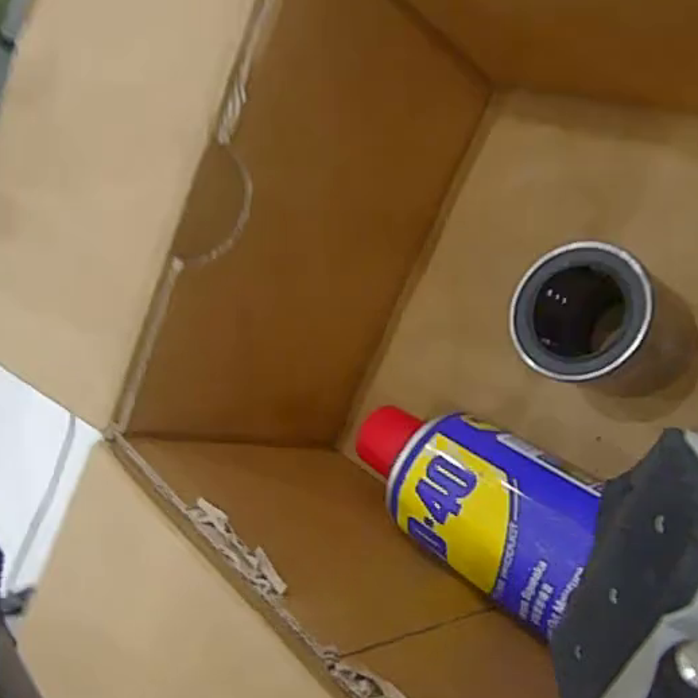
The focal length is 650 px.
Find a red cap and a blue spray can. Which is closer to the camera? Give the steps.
Red cap: at (387, 430), depth ~ 30.0 cm
Blue spray can: at (476, 493), depth ~ 24.8 cm
Comparison: 24.8 < 30.0
Closer: blue spray can
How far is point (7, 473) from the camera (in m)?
2.013
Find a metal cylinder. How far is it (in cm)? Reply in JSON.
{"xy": [590, 315], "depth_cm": 25.3}
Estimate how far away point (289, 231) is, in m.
0.276
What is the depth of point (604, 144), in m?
0.277
